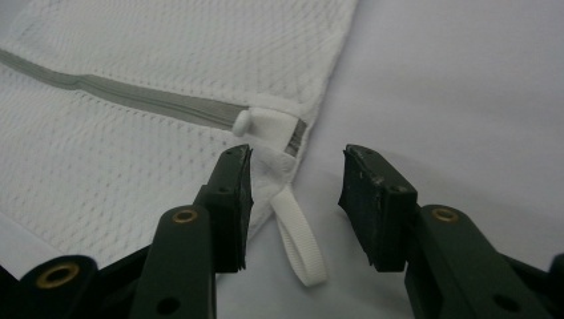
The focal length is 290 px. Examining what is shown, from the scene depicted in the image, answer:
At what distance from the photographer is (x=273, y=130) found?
4.86 inches

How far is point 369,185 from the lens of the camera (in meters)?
0.08

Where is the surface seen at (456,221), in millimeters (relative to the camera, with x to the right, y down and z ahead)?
(40, 14, 66)

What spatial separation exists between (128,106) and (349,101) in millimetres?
137

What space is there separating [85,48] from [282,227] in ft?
0.75

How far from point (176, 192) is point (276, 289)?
0.06 meters

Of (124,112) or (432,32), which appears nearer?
(432,32)

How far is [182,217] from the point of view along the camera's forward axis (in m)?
0.07

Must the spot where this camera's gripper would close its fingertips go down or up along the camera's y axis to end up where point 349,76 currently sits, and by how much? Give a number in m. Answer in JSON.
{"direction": "up", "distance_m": 0.047}

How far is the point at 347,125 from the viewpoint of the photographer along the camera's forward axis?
0.13 metres

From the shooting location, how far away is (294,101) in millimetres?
132

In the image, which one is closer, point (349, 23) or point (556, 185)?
point (556, 185)

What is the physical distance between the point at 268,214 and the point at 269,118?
42mm

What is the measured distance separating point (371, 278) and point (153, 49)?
19.3 centimetres

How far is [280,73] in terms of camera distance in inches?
5.85

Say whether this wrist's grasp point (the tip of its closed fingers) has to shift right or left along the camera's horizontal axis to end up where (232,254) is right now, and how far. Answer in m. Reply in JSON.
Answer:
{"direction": "left", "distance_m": 0.022}

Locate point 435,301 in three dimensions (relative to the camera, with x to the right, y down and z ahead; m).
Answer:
(0.033, 0.030, 0.061)

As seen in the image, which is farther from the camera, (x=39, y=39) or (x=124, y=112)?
(x=39, y=39)

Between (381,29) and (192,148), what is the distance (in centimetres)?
11.4

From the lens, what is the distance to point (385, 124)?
12.4 centimetres

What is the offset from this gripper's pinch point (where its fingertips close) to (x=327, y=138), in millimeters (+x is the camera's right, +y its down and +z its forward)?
(12, -16, 20)

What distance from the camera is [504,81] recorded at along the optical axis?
0.381 feet

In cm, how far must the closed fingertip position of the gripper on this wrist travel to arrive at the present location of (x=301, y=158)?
0.8

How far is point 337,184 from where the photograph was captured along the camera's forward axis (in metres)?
0.12

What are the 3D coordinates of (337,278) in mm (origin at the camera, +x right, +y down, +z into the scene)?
(21, 46, 111)

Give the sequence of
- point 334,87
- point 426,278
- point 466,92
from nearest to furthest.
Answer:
point 426,278 → point 466,92 → point 334,87

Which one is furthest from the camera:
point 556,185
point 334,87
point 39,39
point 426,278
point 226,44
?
point 39,39
